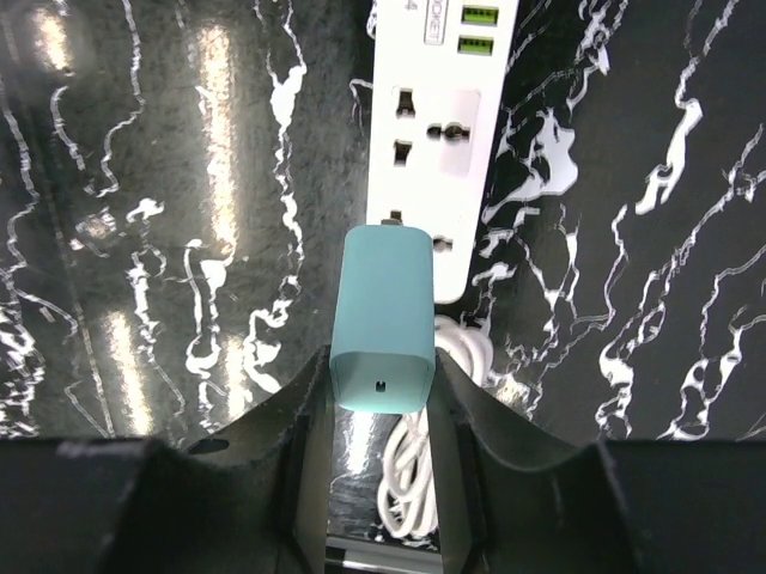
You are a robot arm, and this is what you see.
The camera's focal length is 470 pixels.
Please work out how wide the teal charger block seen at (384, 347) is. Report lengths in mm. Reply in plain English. The span of the teal charger block seen at (384, 347) from edge to edge is 27 mm.
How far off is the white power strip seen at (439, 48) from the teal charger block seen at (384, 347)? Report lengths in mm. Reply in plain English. A string stretched from the teal charger block seen at (384, 347) to the white power strip seen at (439, 48) would measure 116 mm.
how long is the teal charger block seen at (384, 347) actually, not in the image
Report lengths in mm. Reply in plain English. Along its longest axis, the teal charger block seen at (384, 347) measures 56 mm.
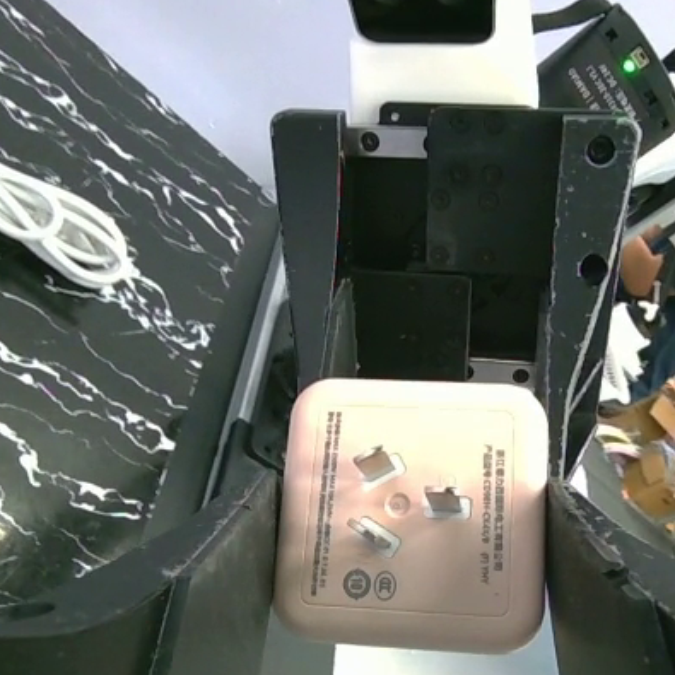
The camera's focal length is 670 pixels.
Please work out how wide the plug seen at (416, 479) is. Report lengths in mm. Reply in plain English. The span of the plug seen at (416, 479) from edge to edge is 55 mm.
